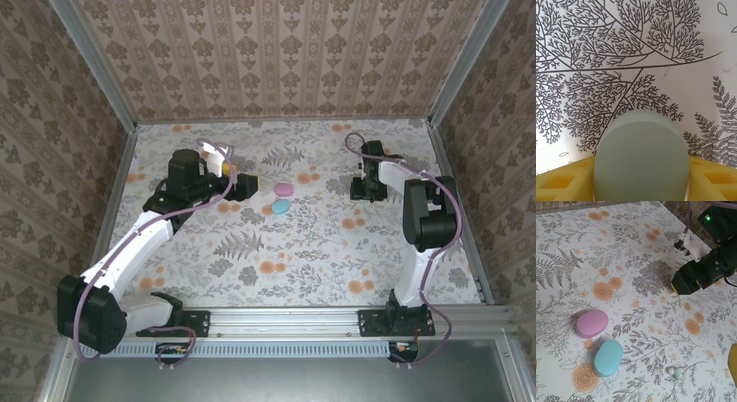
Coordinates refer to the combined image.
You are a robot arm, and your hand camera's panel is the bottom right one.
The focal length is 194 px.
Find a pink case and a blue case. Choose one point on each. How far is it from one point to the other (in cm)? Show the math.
Pink case: at (592, 323), depth ≈ 33.6 cm
Blue case: at (608, 357), depth ≈ 31.0 cm
Difference across the image ≈ 5.9 cm
Depth difference = 33.6 − 31.0 = 2.6 cm
Total distance = √(difference across the image² + depth difference²) = √(5.9² + 2.6²) = 6.4 cm
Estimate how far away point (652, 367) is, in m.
0.350
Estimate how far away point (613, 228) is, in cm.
56.8
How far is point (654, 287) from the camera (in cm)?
47.8
